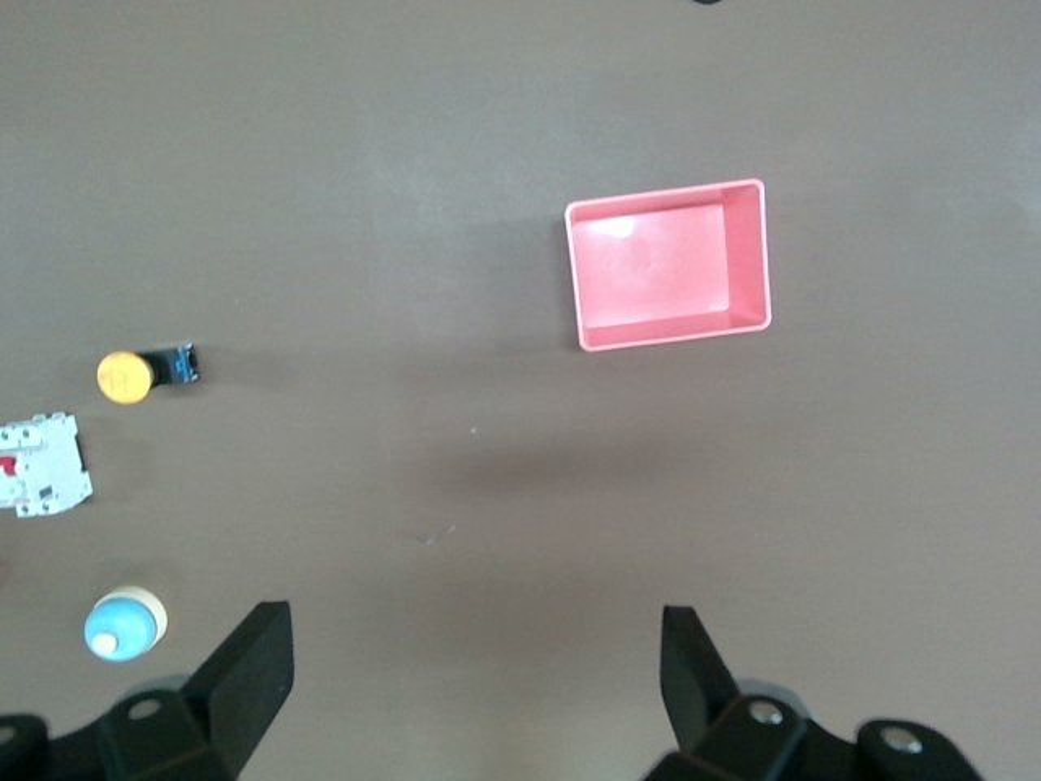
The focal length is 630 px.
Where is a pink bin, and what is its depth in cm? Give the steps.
Location: (667, 261)
Opposite edges: (573, 277), (767, 253)
Span in pixels = √((767 - 573)² + (277 - 253)²) = 195 px
Real span ≈ 15.2 cm
Distance = focal length · real span / span in pixels = 630 · 15.2 / 195 = 49.1 cm
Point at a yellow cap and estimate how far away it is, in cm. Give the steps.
Location: (124, 373)
Opposite edges: (105, 358), (144, 397)
Span in pixels = √((144 - 105)² + (397 - 358)²) = 55 px
Real span ≈ 4.0 cm
Distance = focal length · real span / span in pixels = 630 · 4.0 / 55 = 45.8 cm
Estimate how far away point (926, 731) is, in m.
0.098
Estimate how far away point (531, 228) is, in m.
0.521
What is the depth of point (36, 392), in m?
0.545
